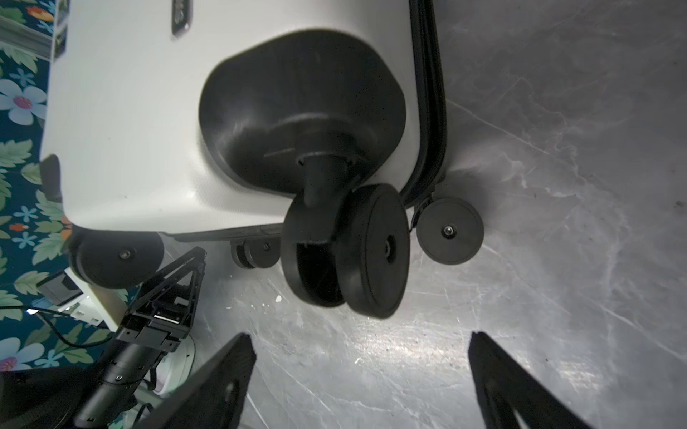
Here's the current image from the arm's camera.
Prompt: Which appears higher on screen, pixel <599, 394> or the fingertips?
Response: The fingertips.

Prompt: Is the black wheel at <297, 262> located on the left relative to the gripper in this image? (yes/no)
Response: Yes.

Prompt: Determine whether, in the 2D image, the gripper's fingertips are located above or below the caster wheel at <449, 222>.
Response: Below.

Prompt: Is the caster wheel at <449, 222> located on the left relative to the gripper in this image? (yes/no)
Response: No.

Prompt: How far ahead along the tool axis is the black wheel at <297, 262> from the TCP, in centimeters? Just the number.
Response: 1.9

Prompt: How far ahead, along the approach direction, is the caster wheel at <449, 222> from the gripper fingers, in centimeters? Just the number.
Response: 12.8

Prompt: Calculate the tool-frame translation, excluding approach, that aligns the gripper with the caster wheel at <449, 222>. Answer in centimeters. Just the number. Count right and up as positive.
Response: (8.5, -2.3)

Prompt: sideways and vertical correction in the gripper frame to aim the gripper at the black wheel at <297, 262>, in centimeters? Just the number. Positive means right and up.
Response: (-2.5, 2.3)

